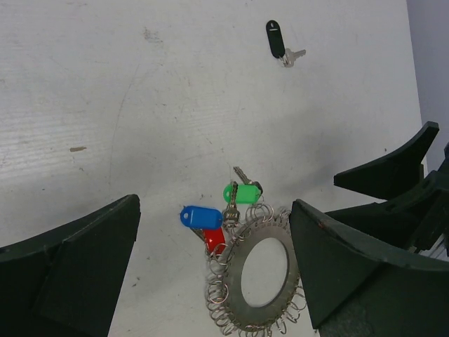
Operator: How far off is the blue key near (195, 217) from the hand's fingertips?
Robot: 5.4 in
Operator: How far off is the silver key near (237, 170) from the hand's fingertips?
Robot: 7.0 in
